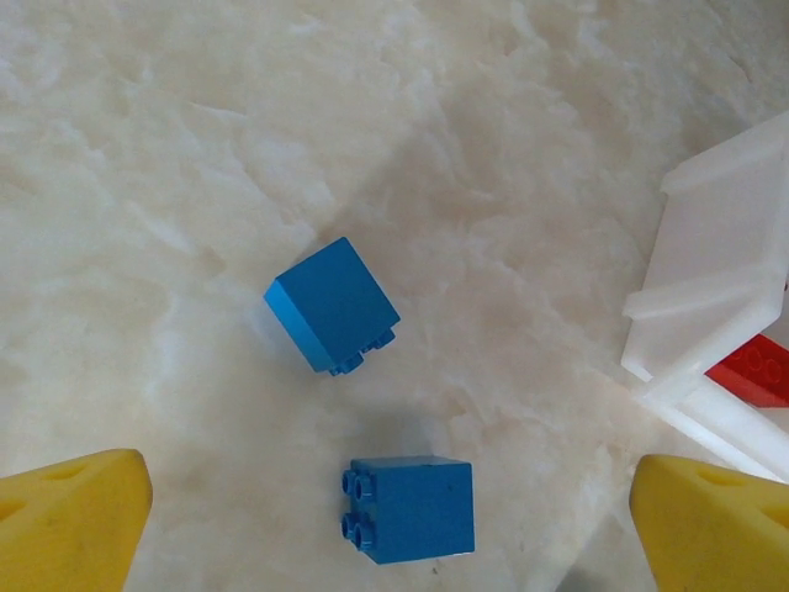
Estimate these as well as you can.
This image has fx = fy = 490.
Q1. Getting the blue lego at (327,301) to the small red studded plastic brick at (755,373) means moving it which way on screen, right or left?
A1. right

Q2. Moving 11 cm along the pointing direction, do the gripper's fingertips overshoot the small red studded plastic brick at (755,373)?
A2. no

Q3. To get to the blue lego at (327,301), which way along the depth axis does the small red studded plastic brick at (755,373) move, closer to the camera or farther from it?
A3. closer

